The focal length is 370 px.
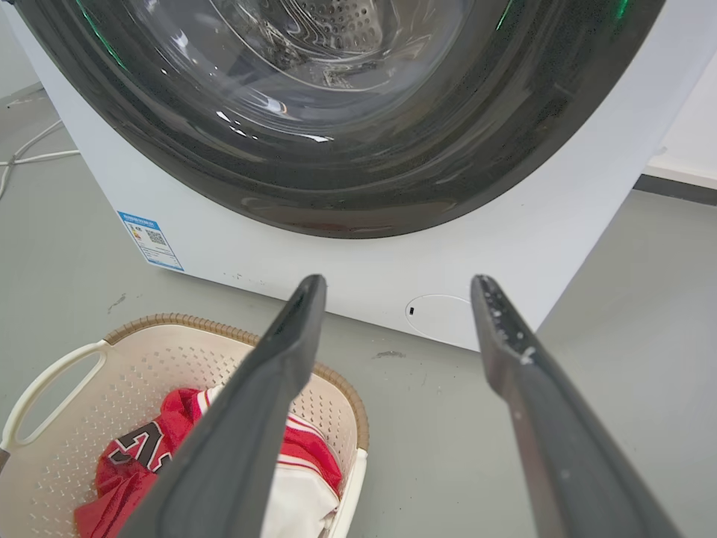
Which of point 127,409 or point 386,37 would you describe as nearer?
point 386,37

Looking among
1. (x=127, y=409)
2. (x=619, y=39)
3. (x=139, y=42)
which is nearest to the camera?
(x=619, y=39)

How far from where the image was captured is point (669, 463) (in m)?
0.442

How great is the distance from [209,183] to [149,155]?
6.7 centimetres

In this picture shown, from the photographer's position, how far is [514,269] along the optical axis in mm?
392

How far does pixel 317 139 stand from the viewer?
1.138ft

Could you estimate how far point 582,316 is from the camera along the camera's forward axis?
60.8cm

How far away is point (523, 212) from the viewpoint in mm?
338

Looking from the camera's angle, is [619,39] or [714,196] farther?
[714,196]

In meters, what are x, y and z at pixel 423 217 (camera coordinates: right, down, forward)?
(0.059, -0.048, 0.333)

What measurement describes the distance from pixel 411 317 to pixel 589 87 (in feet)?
1.187

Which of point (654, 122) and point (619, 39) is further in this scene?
point (654, 122)

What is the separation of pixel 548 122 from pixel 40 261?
0.856m

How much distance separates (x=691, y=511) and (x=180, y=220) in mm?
760

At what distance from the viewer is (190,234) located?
0.546 m

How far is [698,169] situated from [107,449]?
118.4 cm

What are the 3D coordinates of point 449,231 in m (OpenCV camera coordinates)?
(0.095, -0.040, 0.383)

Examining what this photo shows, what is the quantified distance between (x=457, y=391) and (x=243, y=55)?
0.484 meters

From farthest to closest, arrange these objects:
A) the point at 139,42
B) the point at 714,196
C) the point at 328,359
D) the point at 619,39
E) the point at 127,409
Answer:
the point at 714,196 → the point at 328,359 → the point at 127,409 → the point at 139,42 → the point at 619,39

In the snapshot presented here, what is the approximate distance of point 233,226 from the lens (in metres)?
0.501

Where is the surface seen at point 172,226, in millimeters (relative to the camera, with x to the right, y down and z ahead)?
(-264, -60, 547)

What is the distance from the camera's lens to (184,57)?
0.346 metres

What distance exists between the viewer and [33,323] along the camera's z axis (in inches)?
24.12
